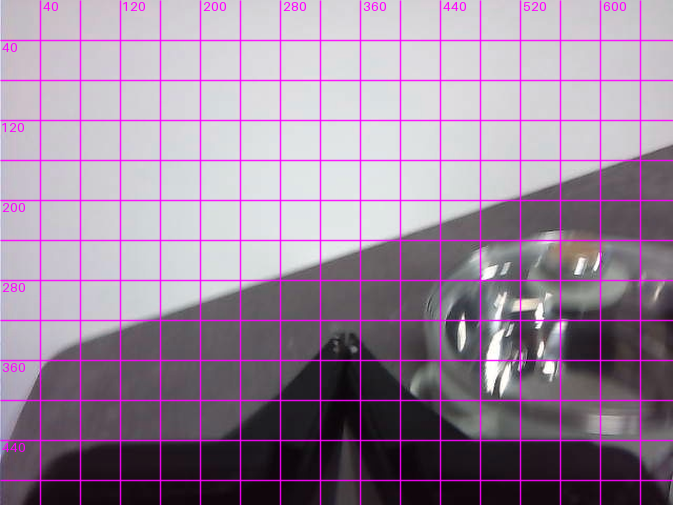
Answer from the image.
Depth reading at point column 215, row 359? 68.5 cm
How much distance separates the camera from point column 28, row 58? 62.9 cm
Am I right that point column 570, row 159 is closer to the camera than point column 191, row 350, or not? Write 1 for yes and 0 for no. 0
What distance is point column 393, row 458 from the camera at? 6.8 cm
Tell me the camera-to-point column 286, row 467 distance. 6.2 cm
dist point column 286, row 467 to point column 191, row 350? 70.1 cm
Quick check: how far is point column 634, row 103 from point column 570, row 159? 15.5 cm
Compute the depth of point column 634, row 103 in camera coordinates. 90.6 cm
